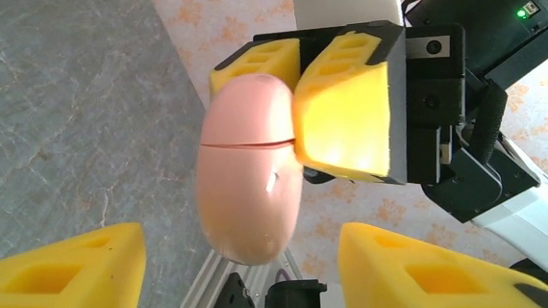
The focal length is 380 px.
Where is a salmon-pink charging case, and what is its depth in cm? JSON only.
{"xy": [250, 170], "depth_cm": 8.4}
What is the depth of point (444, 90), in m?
0.152
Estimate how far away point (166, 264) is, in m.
0.450
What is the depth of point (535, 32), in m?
0.204
